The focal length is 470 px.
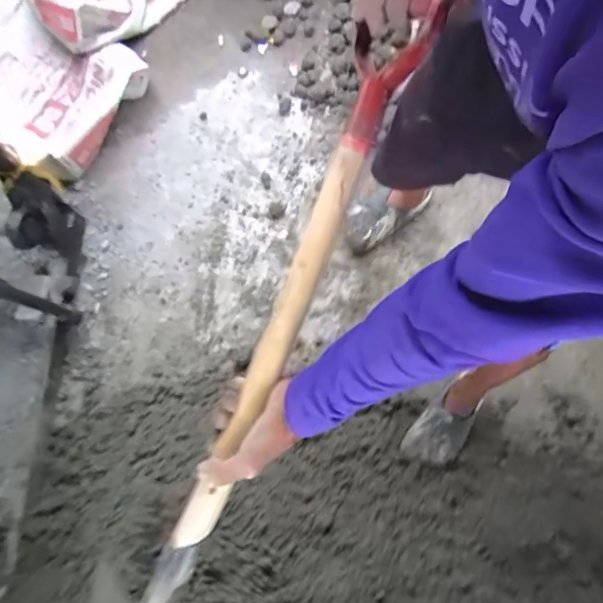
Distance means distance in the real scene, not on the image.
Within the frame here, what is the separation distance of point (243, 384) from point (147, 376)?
778mm

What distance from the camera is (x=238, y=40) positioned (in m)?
1.41

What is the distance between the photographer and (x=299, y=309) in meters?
0.49

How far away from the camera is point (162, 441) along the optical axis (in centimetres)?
112.1

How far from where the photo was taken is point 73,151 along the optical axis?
1.25m

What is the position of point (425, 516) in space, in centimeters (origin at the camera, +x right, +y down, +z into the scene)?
(26.3, 44.9, 101.1)

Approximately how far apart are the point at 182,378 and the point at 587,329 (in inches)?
42.49

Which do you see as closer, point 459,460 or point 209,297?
point 459,460

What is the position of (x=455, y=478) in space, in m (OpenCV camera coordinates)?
(0.347, 0.397, 1.073)

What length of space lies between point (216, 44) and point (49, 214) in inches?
28.01

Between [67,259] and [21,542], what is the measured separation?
655 mm

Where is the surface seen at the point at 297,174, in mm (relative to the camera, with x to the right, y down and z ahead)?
(-10, -358, 1321)

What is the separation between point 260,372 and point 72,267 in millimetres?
962

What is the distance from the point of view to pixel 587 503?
105.3 centimetres

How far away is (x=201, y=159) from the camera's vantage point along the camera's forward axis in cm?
135.2

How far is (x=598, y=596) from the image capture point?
3.138 ft

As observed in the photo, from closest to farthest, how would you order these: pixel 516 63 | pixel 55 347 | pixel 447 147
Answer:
1. pixel 516 63
2. pixel 447 147
3. pixel 55 347

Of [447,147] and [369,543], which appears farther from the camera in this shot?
[369,543]

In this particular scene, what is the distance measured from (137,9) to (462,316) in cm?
150.0

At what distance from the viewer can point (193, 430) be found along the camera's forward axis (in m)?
1.13

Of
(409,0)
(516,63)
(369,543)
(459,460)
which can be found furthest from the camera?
(459,460)

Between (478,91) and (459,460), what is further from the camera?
(459,460)

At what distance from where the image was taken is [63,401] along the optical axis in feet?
4.03
